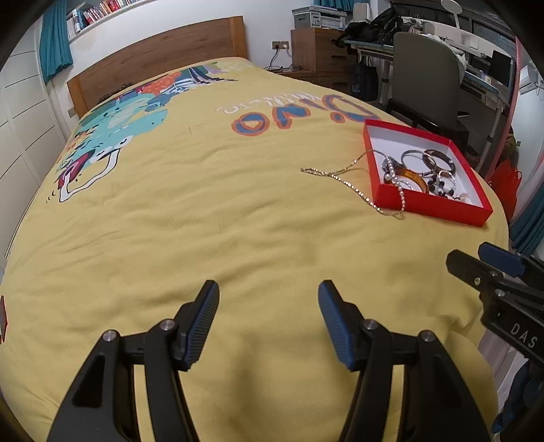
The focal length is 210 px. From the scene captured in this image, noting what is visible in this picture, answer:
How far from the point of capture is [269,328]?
156 millimetres

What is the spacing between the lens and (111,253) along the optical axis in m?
0.221

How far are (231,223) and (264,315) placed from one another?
111mm

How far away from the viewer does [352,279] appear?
175mm

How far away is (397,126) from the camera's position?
0.310 metres

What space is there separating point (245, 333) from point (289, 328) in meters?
0.036

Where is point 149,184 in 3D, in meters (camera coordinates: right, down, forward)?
(-0.199, -0.074, 0.300)

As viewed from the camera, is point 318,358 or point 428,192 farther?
point 428,192

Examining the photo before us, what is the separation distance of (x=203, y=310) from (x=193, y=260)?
127 millimetres

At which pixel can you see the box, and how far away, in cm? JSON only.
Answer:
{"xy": [432, 203], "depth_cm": 20.1}

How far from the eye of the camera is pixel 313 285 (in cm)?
17.6

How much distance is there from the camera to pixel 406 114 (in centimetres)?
78.2

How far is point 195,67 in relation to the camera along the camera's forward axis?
1.003 metres

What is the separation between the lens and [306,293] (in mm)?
172

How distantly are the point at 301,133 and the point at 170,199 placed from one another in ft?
0.834

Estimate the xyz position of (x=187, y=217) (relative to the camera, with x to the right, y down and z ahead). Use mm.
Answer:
(-101, -14, 245)

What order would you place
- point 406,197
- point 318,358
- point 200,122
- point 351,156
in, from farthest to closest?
point 200,122 → point 351,156 → point 406,197 → point 318,358

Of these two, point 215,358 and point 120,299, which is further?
point 120,299
